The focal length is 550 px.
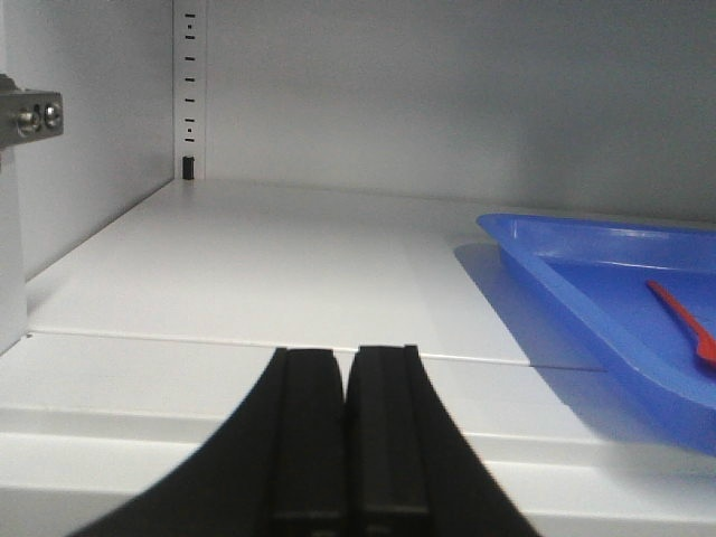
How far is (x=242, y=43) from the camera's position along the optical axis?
1.767 ft

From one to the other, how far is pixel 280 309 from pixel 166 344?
64 millimetres

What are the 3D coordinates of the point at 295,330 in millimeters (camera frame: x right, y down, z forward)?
(-23, 40, 260)

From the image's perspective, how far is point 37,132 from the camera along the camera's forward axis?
193 millimetres

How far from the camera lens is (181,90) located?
54.5 cm

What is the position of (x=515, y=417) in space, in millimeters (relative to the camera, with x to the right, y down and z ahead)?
(63, 65, 208)

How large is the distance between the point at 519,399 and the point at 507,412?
0.012 metres

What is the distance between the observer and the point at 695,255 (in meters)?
0.395

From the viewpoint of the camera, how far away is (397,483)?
2.87 inches

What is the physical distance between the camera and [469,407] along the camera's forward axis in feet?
0.695

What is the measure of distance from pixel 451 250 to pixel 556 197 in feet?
0.785

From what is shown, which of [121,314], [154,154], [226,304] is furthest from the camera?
[154,154]

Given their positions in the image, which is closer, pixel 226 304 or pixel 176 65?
pixel 226 304

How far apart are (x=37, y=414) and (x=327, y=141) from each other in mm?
422

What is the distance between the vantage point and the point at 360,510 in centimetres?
7.0

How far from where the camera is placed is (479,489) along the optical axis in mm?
72

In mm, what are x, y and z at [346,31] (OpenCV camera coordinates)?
(0, -208, 539)

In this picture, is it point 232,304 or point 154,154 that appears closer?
point 232,304

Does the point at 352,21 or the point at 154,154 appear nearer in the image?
the point at 154,154

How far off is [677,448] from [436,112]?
421 millimetres

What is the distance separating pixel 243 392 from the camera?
20.8 centimetres

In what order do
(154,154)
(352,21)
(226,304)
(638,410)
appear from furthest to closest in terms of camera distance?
(352,21)
(154,154)
(226,304)
(638,410)

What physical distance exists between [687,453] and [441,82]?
431 mm
